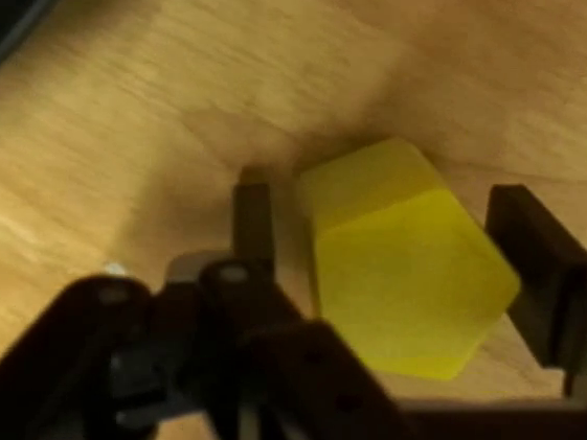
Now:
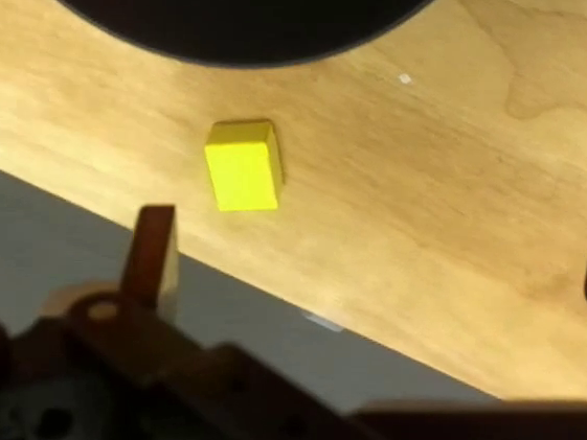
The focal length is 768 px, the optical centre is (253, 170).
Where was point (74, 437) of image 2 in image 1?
on the gripper
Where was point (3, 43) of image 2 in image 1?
out of view
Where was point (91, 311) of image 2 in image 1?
on the gripper
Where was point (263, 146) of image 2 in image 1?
out of view
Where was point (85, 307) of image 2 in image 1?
on the gripper
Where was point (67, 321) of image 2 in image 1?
on the gripper
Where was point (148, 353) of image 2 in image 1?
on the gripper
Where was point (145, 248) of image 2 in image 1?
on the gripper
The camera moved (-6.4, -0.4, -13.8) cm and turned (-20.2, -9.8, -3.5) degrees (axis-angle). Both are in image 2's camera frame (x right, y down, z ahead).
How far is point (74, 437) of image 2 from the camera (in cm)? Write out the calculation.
Same point in image 1: it moves with the camera, so can't triangulate
Depth: about 11.5 cm
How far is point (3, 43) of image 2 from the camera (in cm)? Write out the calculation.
Same point in image 1: out of view, so can't triangulate
Depth: about 33.9 cm
